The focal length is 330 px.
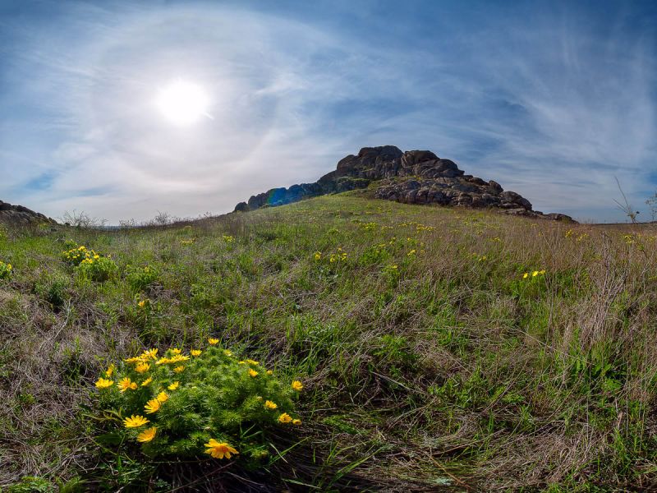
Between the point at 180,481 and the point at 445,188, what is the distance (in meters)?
54.9

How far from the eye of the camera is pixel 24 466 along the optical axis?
1.79m

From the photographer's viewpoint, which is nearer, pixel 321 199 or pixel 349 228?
pixel 349 228

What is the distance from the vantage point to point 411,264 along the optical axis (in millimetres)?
5438

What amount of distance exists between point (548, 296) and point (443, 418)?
2294 mm

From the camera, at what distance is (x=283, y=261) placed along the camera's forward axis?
598 centimetres

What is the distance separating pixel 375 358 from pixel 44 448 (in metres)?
2.36

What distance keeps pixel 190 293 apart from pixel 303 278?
1.56 m

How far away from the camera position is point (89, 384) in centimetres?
248

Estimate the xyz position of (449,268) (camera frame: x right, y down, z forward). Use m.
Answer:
(1.86, 0.33, 5.13)

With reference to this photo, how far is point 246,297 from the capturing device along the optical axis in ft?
13.7

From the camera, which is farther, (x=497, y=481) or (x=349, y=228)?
(x=349, y=228)

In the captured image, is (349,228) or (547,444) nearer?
(547,444)

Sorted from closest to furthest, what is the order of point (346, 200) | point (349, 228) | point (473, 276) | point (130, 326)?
point (130, 326) → point (473, 276) → point (349, 228) → point (346, 200)

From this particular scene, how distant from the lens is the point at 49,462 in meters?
1.81

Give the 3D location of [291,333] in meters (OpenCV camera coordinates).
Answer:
(-0.38, 0.88, 3.40)

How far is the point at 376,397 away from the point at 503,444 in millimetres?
922

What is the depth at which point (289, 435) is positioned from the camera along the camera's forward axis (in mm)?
2102

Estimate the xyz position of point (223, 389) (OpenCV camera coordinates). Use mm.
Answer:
(-594, 808, 1899)

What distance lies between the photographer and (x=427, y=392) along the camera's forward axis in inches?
107

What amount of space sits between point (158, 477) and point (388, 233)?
7844 mm

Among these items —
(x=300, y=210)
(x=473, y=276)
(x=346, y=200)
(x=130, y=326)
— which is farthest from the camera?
(x=346, y=200)

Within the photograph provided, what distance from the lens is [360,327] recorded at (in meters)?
3.52
